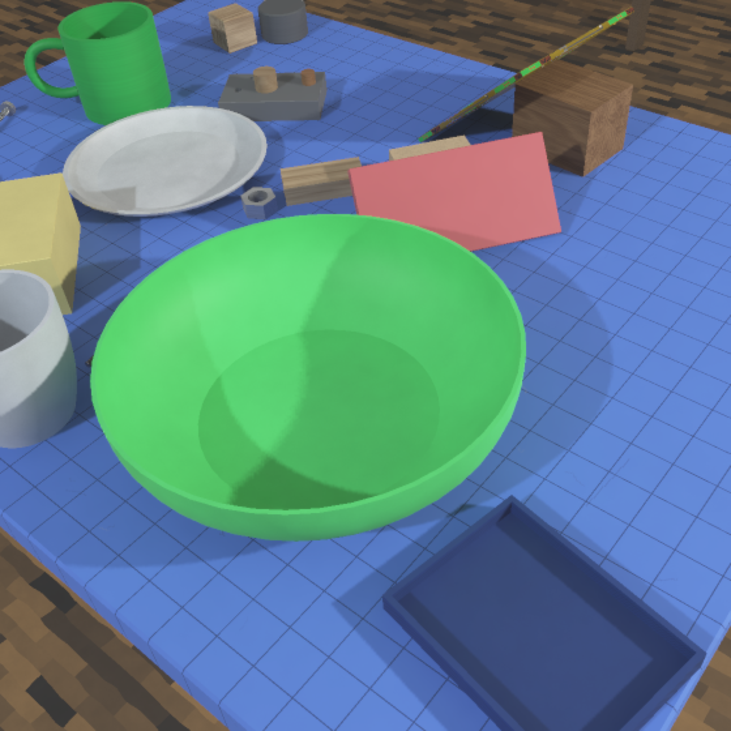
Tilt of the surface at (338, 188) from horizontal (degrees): 89°
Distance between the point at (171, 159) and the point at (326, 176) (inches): 6.2 inches
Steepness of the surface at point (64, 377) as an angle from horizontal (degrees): 83°
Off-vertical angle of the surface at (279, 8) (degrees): 89°
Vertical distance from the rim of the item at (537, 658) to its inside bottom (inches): 0.4 inches
